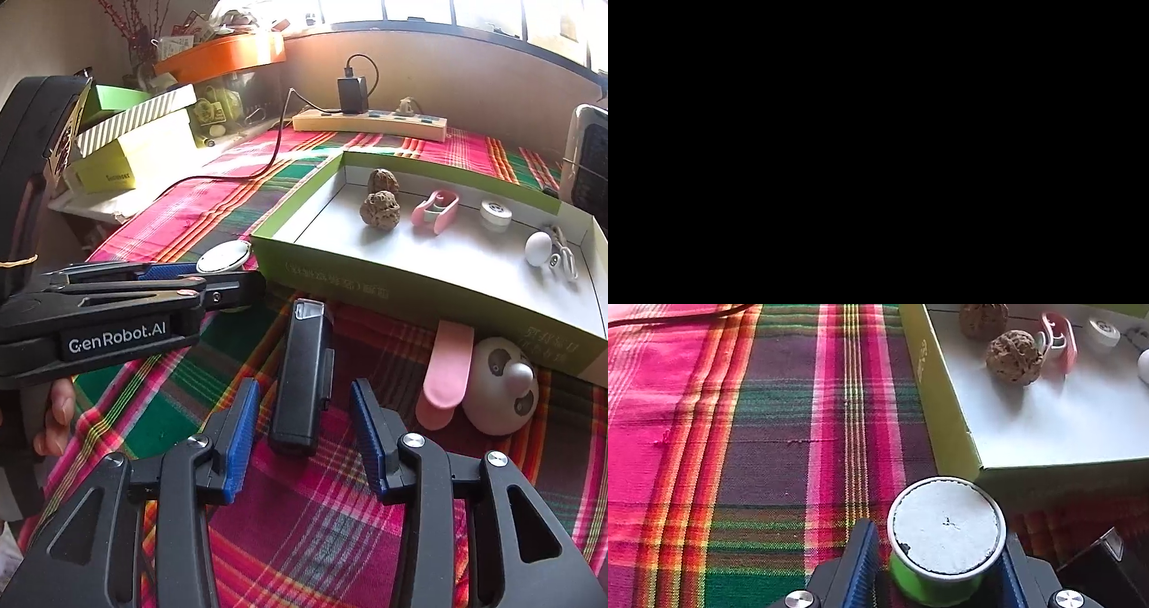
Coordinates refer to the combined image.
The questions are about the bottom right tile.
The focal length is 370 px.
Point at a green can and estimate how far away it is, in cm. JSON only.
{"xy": [945, 548], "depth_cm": 9.8}
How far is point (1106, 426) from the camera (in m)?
0.192
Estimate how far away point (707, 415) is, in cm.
14.5
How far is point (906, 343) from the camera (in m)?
0.200
